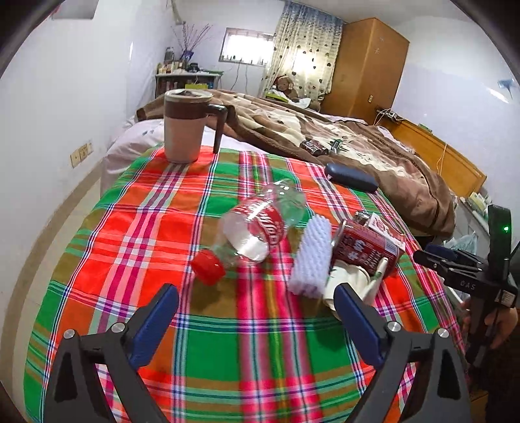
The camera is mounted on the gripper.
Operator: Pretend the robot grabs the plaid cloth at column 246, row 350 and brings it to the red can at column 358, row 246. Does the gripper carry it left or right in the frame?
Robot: right
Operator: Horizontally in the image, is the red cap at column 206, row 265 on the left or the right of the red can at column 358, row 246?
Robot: left
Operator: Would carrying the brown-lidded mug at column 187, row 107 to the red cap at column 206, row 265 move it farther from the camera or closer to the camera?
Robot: closer
